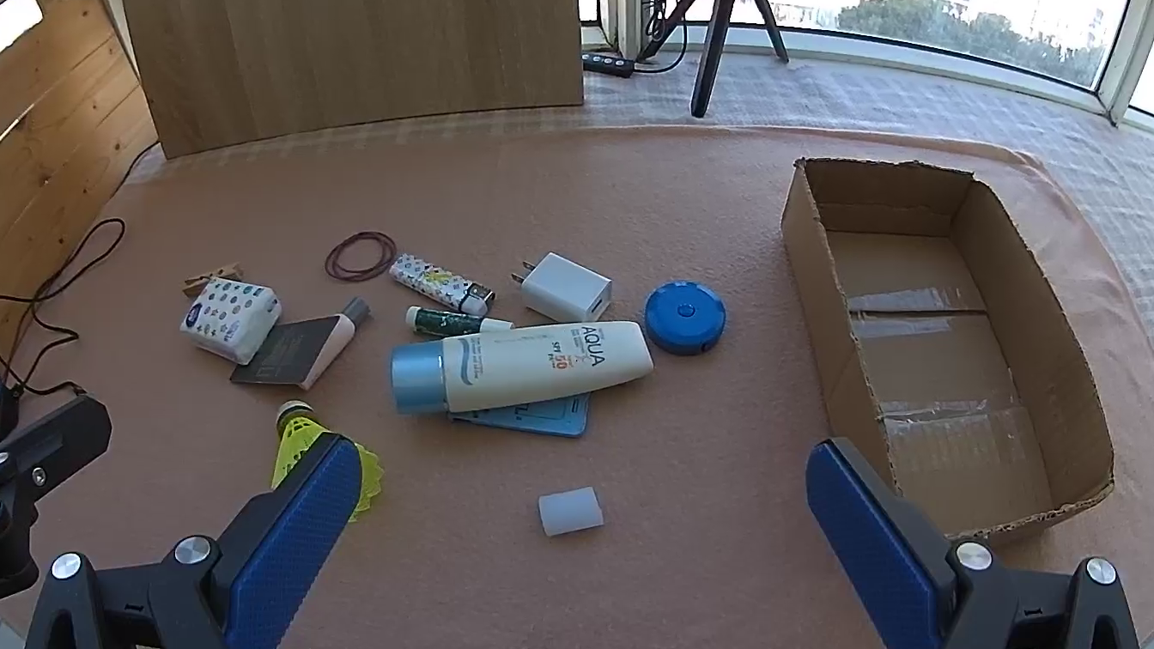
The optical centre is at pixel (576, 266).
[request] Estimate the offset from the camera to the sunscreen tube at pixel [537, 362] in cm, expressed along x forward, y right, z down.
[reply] (27.9, -2.3, 4.0)
